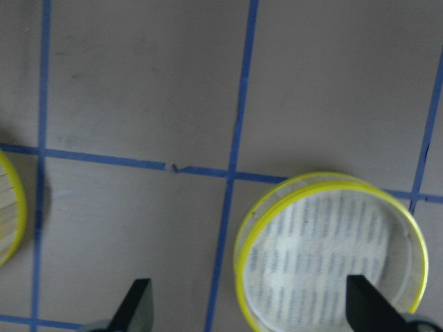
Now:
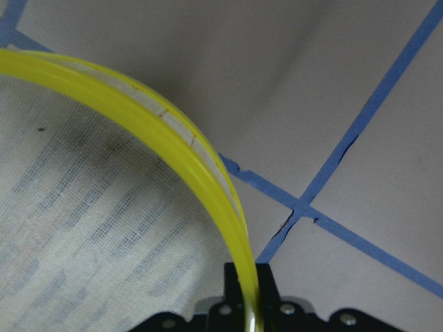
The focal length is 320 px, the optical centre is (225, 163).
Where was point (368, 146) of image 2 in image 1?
[438, 146]
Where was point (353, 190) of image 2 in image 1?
[441, 174]
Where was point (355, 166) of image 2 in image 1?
[436, 160]
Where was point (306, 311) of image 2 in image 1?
on the gripper
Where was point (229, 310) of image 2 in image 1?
on the gripper
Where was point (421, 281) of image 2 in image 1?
out of view
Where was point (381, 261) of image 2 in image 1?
out of view
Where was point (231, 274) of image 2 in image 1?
on the gripper
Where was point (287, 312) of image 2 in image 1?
on the gripper
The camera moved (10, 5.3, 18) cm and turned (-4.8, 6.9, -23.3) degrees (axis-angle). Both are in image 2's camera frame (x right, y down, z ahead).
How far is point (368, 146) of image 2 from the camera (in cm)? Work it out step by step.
In image 1: (438, 146)
Lens distortion: small
Without the rotation = (438, 146) rotated by (4.8, -6.9, 23.3) degrees = (382, 194)
Parallax in y = 194 - 146 = 48 px
Pixels from centre = 194 - 163 = 31 px
Depth = (focal length * move down - pixels from centre * move ahead) / parallax = (320 * 5.3 - 31 * 18) / 48 = (1696 - 558) / 48 = 1138 / 48 = 23.7 cm
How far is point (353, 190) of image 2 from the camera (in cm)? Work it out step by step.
In image 1: (441, 174)
Lens distortion: small
Without the rotation = (441, 174) rotated by (4.8, -6.9, 23.3) degrees = (373, 219)
Parallax in y = 219 - 190 = 29 px
Pixels from centre = 219 - 163 = 56 px
Depth = (focal length * move down - pixels from centre * move ahead) / parallax = (320 * 5.3 - 56 * 18) / 29 = (1696 - 1008) / 29 = 688 / 29 = 23.7 cm
